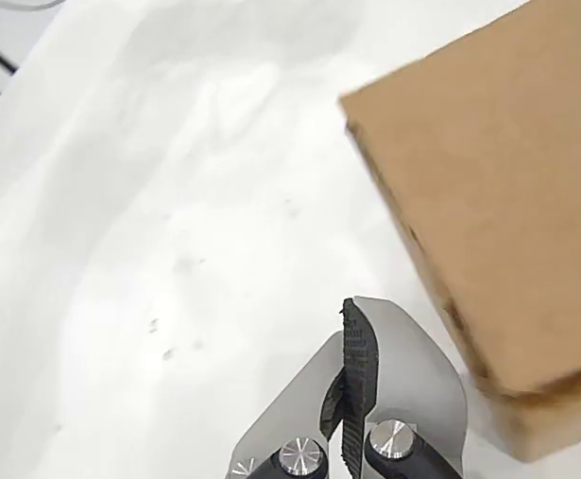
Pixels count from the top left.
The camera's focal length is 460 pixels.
The distance between the camera and the surface at (549,447) comes out to 11.4 centimeters.
From the viewpoint of this photo, the surface at (349,223) is 21.5 centimeters away.
The surface at (322,22) is at a depth of 29.5 centimeters.
Between the surface at (502,451) and the surface at (213,378), the one more in the foreground is the surface at (502,451).
From the camera's viewpoint, the closer of the surface at (352,343) and the surface at (276,248) is the surface at (352,343).
The distance of the surface at (213,378) from the surface at (322,22) is about 21.7 centimeters.
